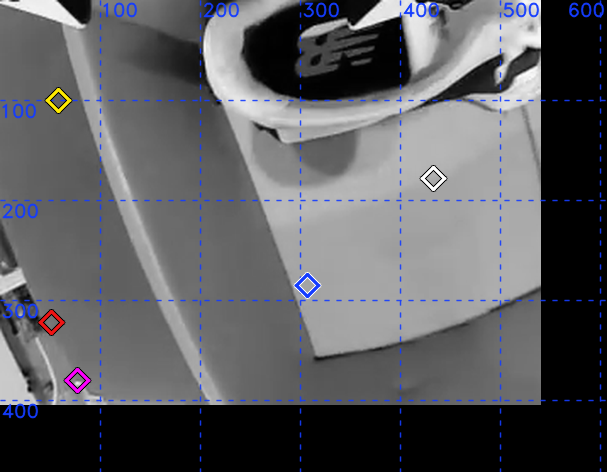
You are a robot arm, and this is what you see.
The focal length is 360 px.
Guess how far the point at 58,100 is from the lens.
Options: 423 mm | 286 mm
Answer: 286 mm
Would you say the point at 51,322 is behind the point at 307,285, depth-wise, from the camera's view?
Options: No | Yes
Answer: Yes
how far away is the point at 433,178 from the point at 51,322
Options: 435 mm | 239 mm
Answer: 435 mm
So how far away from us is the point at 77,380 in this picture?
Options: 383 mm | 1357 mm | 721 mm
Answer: 383 mm
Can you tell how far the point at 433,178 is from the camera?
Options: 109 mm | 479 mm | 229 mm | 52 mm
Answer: 229 mm
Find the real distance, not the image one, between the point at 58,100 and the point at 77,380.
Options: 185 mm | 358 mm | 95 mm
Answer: 358 mm
